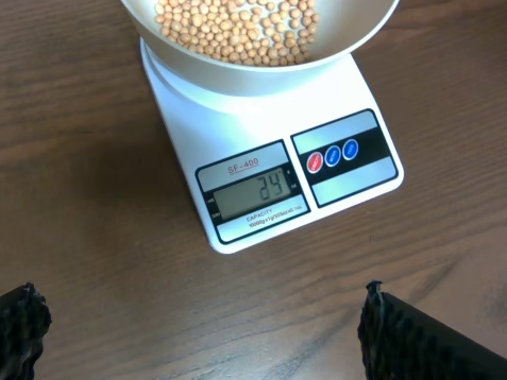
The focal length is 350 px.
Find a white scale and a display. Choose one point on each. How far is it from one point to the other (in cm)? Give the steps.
White scale: at (287, 155), depth ≈ 24.4 cm
Display: at (259, 190), depth ≈ 24.0 cm
Difference across the image ≈ 3.2 cm
Depth difference = 24.4 − 24.0 = 0.4 cm
Total distance = √(difference across the image² + depth difference²) = √(3.2² + 0.4²) = 3.2 cm
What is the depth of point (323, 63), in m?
0.168
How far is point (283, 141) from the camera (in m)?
0.245
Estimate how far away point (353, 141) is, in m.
0.250
